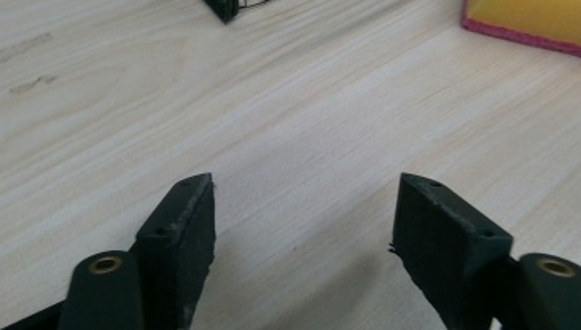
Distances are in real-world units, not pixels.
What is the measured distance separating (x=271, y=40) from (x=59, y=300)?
0.134 metres

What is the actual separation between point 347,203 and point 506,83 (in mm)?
97

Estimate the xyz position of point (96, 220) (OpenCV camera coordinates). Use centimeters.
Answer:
(-6.8, 2.0, 11.7)

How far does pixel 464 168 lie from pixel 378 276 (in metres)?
0.057

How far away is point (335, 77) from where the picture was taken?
0.155 metres

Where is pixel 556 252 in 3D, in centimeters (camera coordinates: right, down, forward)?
(9.3, 3.1, 12.3)

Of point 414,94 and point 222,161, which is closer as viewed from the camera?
point 222,161

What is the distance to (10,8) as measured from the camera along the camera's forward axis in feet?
0.541

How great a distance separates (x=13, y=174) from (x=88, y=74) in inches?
2.05

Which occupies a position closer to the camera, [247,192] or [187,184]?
[187,184]

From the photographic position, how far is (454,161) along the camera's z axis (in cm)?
13.8

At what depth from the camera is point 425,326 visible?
0.108m

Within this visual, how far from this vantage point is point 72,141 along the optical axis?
0.432ft

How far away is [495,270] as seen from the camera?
0.069 meters

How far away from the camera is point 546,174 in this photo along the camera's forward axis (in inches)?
5.42

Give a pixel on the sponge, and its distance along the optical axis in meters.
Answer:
(543,11), 0.158 meters

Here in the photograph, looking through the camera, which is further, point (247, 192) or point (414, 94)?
point (414, 94)

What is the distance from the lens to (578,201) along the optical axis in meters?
0.133
